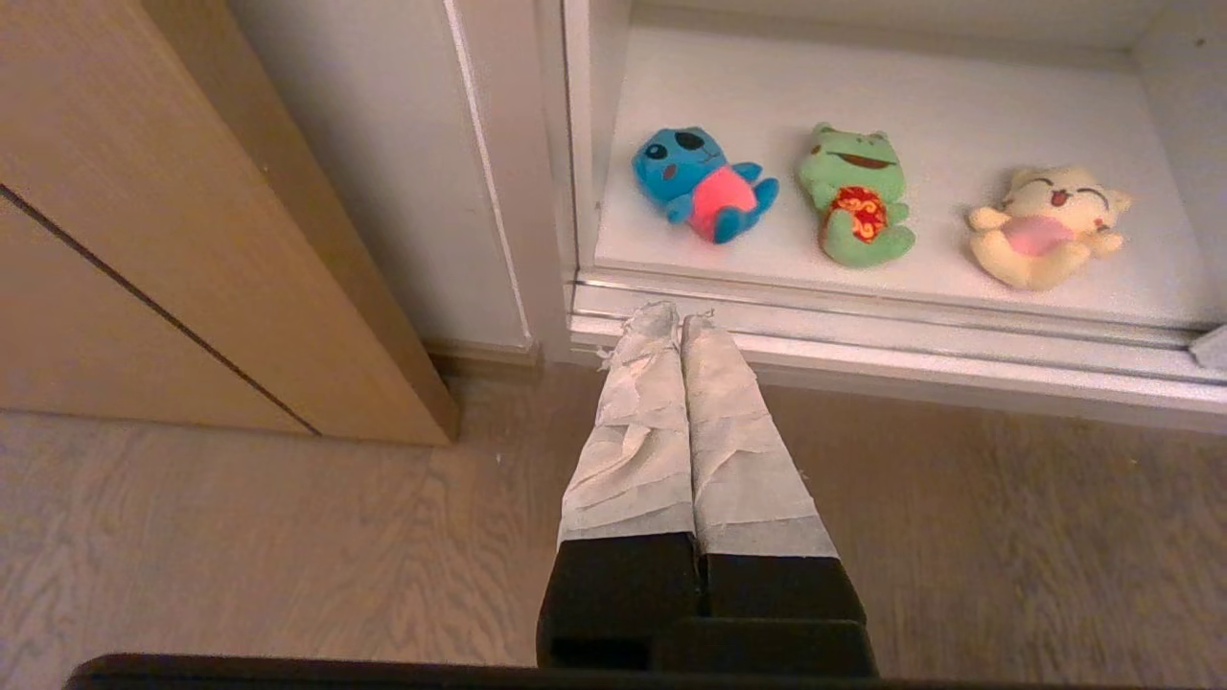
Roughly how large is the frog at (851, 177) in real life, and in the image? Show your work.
Real size ≈ 17.8 cm
Opposite edges: (837, 130), (878, 264)
Size in the image = √((878 − 837)² + (264 − 130)²) = 140 px
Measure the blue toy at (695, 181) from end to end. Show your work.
Real size ≈ 17.0 cm
Opposite edges: (641, 147), (757, 220)
Size in the image = √((757 − 641)² + (220 − 147)²) = 137 px
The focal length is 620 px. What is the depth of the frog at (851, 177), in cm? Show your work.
Depth = focal length × real size / size in the image = 620 × 17.8 / 140 = 78.8 cm
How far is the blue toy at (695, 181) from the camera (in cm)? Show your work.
Depth = focal length × real size / size in the image = 620 × 17.0 / 137 = 76.9 cm
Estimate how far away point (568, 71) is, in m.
0.524
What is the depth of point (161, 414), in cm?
70.0
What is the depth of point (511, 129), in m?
0.436
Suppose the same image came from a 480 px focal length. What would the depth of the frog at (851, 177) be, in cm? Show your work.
Depth = focal length × real size / size in the image = 480 × 17.8 / 140 = 61.0 cm
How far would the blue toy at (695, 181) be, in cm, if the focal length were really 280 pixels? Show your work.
Depth = focal length × real size / size in the image = 280 × 17.0 / 137 = 34.7 cm
